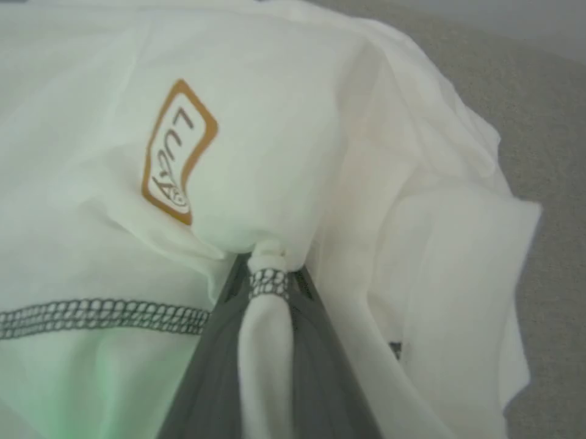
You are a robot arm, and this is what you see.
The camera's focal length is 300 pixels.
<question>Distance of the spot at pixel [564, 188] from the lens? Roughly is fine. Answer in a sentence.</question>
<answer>Seen from the camera, the spot at pixel [564, 188] lies at a depth of 0.20 m.</answer>
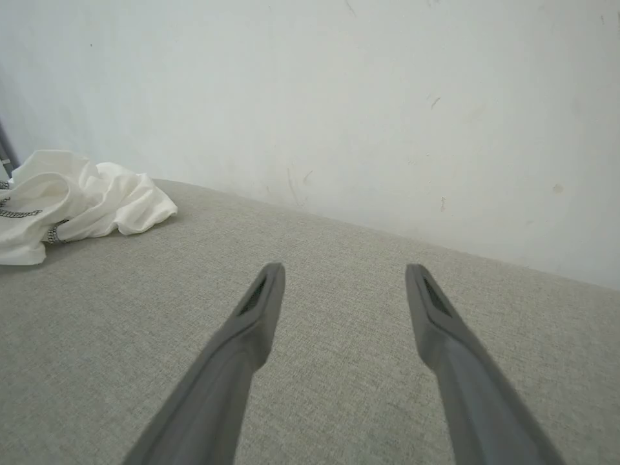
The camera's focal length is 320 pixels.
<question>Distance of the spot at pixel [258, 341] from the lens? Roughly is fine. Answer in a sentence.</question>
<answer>Seen from the camera, the spot at pixel [258, 341] lies at a depth of 0.08 m.</answer>
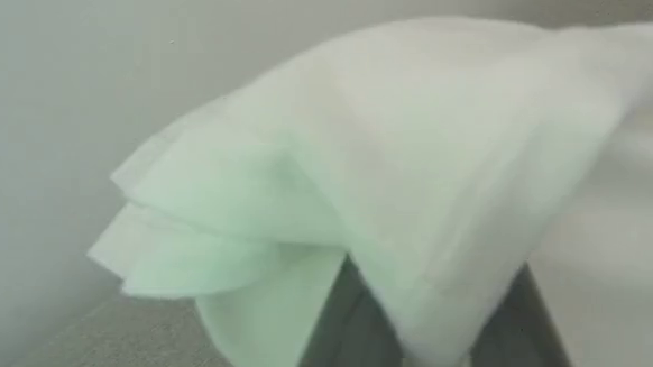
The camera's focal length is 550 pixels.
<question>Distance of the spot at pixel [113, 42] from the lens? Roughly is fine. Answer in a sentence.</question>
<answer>Seen from the camera, the spot at pixel [113, 42] lies at a depth of 0.35 m.</answer>
